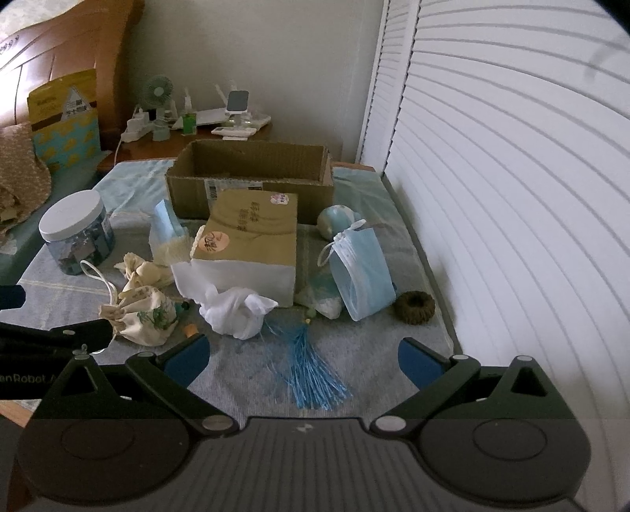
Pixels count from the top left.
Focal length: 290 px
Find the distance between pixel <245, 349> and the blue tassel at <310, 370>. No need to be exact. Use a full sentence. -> The vector from pixel <245, 349> to the blue tassel at <310, 370> has a length of 6 cm.
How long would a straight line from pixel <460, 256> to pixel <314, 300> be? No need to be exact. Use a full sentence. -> Taking depth into account, pixel <460, 256> and pixel <314, 300> are 17 cm apart.
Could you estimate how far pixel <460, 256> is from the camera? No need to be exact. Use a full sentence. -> Pixel <460, 256> is at a depth of 30 cm.
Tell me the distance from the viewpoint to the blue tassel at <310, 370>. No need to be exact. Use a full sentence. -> The depth at the blue tassel at <310, 370> is 24 cm.
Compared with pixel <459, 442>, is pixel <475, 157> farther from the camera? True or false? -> true
